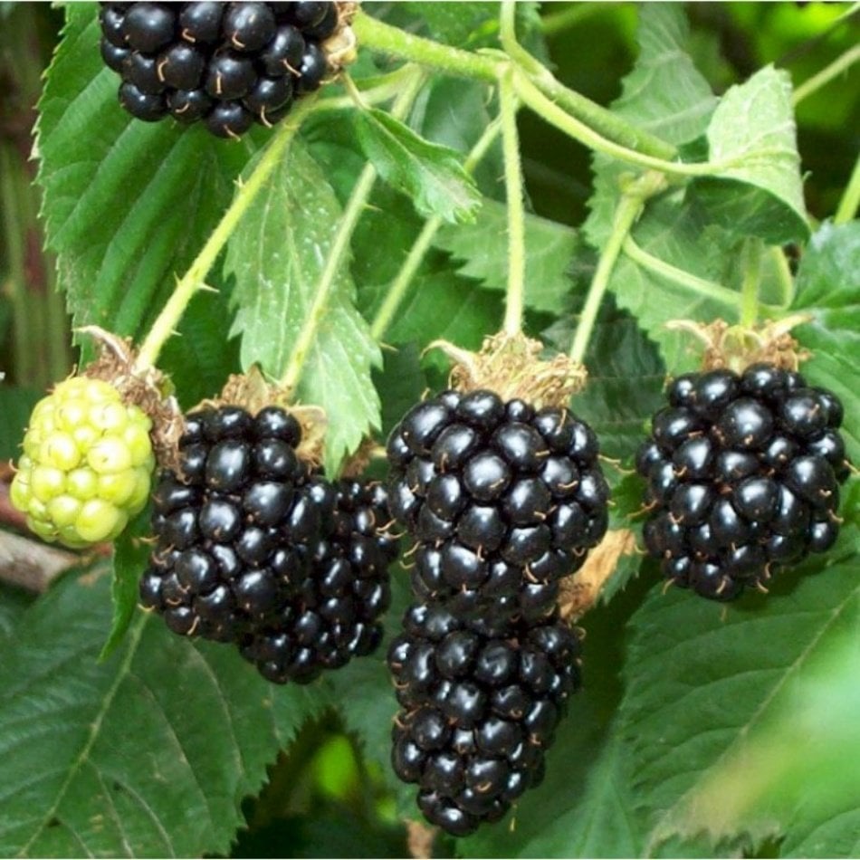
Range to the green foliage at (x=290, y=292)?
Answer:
24.3 cm
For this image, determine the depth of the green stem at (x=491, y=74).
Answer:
23.7 cm
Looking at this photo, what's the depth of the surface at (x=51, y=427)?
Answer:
21.7 cm
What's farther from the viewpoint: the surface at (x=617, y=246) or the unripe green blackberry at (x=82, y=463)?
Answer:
the surface at (x=617, y=246)
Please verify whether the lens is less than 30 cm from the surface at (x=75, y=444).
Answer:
yep
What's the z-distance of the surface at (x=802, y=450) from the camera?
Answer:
22.5 cm
